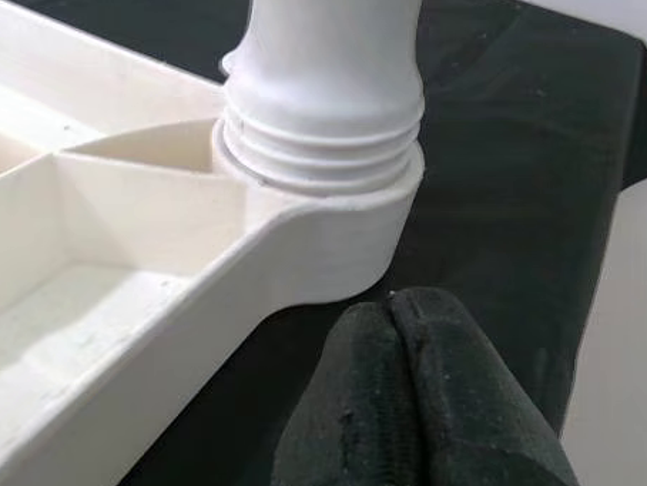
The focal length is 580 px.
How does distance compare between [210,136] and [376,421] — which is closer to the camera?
[376,421]

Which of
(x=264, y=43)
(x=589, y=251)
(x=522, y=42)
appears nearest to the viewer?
(x=264, y=43)

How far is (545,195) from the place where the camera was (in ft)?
0.880

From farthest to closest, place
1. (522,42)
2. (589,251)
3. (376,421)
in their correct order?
(522,42) → (589,251) → (376,421)

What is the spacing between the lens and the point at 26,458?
0.109 meters

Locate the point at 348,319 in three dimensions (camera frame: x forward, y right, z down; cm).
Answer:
(9.7, 0.4, 1.3)

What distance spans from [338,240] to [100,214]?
8.0cm

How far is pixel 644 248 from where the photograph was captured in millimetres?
484

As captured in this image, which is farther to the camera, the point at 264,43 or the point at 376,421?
the point at 264,43

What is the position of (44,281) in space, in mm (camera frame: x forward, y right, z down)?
(197, -92, 13)

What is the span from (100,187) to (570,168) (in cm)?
22.2

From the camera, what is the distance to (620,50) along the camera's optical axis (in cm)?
40.4

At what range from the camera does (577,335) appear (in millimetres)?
213

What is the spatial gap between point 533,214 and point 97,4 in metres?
0.289

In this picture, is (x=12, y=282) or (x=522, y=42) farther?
(x=522, y=42)

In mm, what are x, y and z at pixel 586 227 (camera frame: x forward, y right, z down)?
(255, 118, -7)

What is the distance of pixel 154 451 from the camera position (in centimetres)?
15.5

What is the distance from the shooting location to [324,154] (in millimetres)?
171

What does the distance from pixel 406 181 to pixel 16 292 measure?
13.1cm

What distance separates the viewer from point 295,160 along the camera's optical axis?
0.172 m

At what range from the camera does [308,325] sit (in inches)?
7.67
